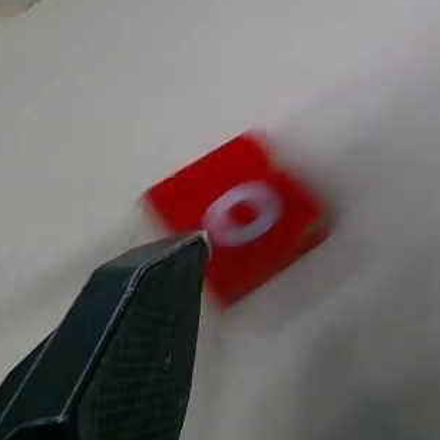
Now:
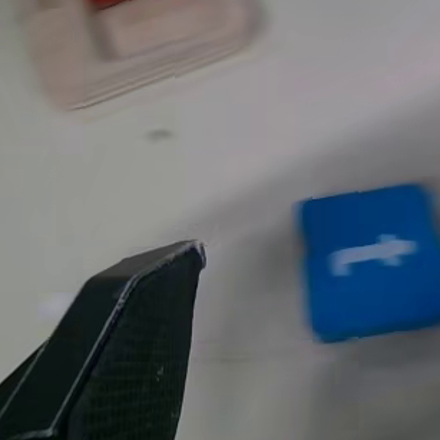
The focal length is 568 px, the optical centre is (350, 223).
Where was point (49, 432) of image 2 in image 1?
on the gripper
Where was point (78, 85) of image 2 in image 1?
out of view
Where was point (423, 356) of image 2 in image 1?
hidden
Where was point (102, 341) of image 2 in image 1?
on the gripper
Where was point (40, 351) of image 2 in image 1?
on the gripper
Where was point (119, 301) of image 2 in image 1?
on the gripper
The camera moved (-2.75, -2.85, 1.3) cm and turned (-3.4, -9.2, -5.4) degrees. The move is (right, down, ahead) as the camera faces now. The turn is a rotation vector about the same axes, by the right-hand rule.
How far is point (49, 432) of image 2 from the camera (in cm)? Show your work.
In image 1: it moves with the camera, so can't triangulate
Depth by eye ≈ 5.5 cm
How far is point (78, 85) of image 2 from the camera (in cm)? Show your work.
In image 1: out of view, so can't triangulate
Depth by eye ≈ 15.5 cm
